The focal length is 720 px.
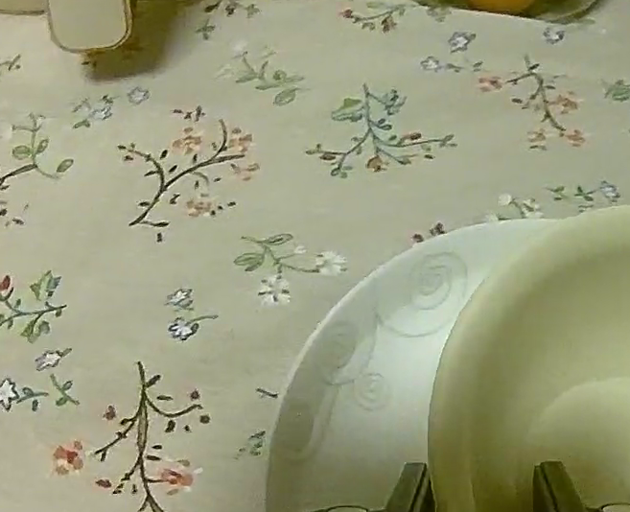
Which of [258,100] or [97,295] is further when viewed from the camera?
[258,100]

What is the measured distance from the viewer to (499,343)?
0.500ft

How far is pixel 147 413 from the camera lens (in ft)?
0.727

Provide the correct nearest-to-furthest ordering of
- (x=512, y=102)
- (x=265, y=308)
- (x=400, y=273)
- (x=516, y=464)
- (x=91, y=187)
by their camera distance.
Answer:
(x=516, y=464) → (x=400, y=273) → (x=265, y=308) → (x=91, y=187) → (x=512, y=102)

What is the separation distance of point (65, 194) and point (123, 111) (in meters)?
0.045

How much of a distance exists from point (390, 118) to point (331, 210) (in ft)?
0.176

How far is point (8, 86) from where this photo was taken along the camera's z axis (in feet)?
0.984

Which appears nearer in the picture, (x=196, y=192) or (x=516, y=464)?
(x=516, y=464)

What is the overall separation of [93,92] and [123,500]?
174 mm

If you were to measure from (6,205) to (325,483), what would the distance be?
0.174 metres

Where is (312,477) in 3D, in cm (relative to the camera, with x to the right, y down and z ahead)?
(-0.2, 5.6, 17.7)

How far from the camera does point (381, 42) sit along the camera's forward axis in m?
0.315

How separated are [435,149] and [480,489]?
0.580 ft

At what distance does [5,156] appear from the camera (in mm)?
279

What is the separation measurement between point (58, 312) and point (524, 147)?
196 millimetres

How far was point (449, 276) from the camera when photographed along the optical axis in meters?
0.208

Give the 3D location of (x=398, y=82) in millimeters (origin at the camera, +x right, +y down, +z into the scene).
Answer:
(34, -76, 303)

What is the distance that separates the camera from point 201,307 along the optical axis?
0.243m

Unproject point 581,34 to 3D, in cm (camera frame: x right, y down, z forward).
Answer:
(13.1, -11.7, 33.5)

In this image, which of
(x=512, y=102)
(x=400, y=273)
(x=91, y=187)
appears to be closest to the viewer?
(x=400, y=273)

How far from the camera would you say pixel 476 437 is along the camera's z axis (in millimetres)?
143

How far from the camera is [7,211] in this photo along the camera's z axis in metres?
0.265

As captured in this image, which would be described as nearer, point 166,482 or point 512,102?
point 166,482
